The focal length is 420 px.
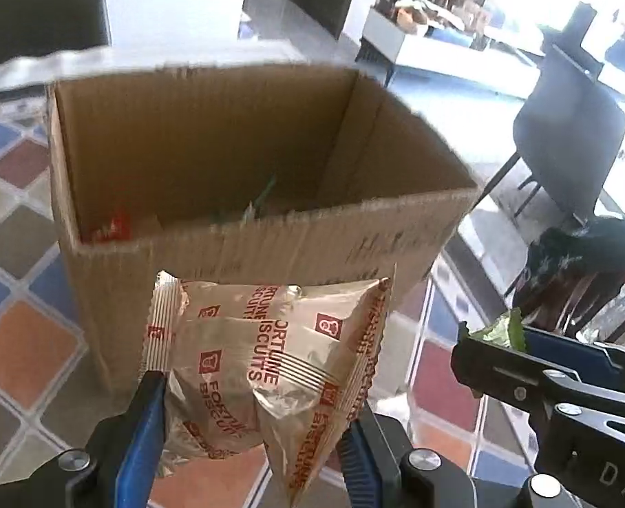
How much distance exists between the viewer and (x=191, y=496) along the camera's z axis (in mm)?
225

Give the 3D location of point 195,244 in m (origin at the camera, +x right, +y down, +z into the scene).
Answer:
(-0.046, -0.004, 0.162)

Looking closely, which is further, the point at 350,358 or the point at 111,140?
the point at 111,140

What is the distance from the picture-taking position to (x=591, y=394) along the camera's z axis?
0.104 m

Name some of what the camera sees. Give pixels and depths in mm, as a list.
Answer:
- open cardboard box (252, 233): 173 mm

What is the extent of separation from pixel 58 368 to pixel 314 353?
0.232 meters

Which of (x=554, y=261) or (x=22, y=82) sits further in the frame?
(x=554, y=261)

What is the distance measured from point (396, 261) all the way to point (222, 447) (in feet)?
0.581

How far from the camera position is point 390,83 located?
242.3cm

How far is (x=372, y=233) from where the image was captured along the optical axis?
217 mm

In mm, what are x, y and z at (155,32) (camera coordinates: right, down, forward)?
(-500, -763, 1223)

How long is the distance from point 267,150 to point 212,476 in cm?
24.7

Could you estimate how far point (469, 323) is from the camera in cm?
38.1

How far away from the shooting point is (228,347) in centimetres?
10.4

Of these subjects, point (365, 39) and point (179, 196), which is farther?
point (365, 39)

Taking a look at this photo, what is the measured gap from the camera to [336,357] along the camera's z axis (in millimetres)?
106

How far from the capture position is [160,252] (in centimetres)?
15.7

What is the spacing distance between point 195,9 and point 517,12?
8.255 feet
